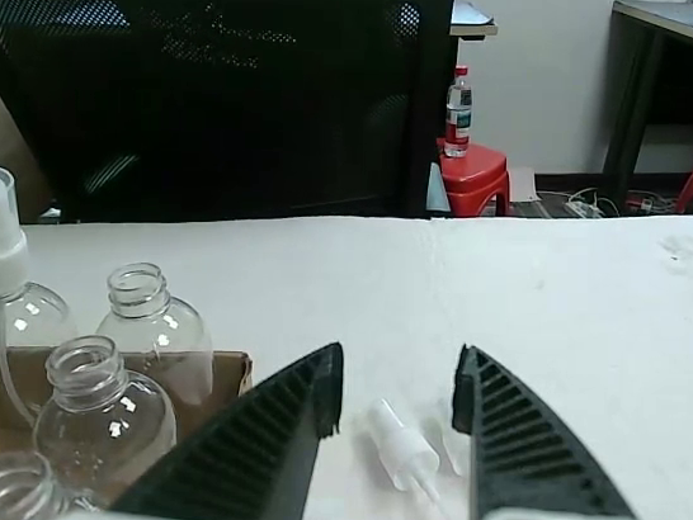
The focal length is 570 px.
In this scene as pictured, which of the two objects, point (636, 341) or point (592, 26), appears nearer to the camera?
point (636, 341)

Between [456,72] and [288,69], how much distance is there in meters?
0.928

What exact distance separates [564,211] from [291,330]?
1.448 metres

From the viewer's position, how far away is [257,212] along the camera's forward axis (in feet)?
2.023

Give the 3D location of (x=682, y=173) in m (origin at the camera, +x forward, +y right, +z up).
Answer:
(1.630, 0.954, 0.247)

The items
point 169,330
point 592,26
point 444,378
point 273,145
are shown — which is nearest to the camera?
point 169,330

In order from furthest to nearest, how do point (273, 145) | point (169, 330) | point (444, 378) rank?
point (273, 145)
point (444, 378)
point (169, 330)

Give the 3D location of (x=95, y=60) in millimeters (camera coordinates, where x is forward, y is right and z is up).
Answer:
(525, -224, 179)

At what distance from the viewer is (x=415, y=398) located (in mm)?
300

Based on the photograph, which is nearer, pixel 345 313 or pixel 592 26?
pixel 345 313

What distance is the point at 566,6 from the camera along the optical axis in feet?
4.921

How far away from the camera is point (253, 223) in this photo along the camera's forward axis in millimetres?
472

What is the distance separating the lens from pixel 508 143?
169.4 centimetres

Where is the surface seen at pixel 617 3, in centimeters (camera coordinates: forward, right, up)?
(147.7, 69.5, 65.9)

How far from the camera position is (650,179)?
1.656m

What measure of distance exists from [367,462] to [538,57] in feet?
5.036

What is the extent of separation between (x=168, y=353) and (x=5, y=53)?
45.4 centimetres

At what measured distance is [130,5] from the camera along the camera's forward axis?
0.488m

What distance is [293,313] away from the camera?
36.6 cm

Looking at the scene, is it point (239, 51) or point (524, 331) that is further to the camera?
point (239, 51)

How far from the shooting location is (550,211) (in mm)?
1634

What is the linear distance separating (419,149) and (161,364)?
1.372 feet

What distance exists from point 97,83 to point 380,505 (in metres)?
0.464
